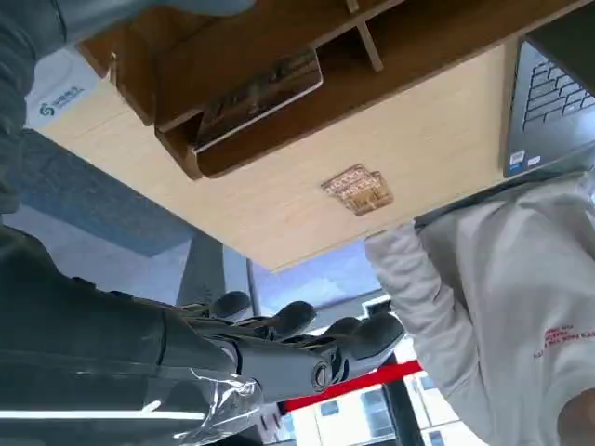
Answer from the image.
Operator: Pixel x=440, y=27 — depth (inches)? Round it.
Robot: 7 inches
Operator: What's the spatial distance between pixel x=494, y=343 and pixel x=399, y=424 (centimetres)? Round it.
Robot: 265 centimetres
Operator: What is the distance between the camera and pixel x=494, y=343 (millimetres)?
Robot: 809 millimetres
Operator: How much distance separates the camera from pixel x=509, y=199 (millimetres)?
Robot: 873 millimetres
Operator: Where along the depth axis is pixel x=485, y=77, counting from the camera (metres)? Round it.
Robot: 0.38 metres
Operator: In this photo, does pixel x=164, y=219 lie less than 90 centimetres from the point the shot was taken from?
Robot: no
